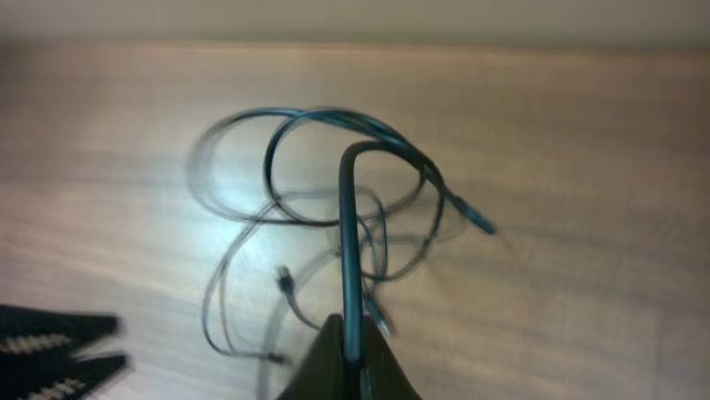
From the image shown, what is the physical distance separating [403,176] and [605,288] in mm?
237

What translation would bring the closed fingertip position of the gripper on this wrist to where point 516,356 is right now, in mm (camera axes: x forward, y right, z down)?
(262, 165, 121)

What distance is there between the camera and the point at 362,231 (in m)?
0.426

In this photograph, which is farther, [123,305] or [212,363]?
[123,305]

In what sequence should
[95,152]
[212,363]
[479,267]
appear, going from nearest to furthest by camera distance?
[479,267]
[212,363]
[95,152]

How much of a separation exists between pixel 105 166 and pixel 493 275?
56.5cm

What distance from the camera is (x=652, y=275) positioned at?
0.350m

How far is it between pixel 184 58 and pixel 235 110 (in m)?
0.148

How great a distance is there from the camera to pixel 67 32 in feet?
2.101

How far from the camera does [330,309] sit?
1.344ft

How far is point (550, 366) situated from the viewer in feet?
1.140

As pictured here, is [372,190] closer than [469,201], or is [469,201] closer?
[469,201]

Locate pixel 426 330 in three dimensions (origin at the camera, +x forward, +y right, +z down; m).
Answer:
(0.381, 0.080, 0.139)

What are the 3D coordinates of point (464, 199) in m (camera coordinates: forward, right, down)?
(0.411, 0.129, 0.000)

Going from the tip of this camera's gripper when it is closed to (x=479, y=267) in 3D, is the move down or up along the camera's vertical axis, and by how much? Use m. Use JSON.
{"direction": "down", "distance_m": 0.038}

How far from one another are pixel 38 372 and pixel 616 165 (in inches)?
19.92

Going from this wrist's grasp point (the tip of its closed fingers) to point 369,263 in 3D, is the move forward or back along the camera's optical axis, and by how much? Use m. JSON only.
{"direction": "forward", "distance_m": 0.319}

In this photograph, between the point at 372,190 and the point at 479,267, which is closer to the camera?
the point at 479,267

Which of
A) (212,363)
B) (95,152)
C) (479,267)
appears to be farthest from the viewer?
(95,152)

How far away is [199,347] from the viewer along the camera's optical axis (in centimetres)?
43.1

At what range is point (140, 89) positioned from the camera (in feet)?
1.877

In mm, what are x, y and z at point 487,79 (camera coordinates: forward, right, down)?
(445, 169, -148)

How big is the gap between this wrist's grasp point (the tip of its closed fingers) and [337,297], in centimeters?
32.7

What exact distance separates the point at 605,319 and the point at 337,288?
27.2cm

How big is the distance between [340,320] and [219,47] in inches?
22.85

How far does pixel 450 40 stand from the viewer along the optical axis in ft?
1.551

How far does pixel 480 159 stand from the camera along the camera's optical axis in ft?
1.375
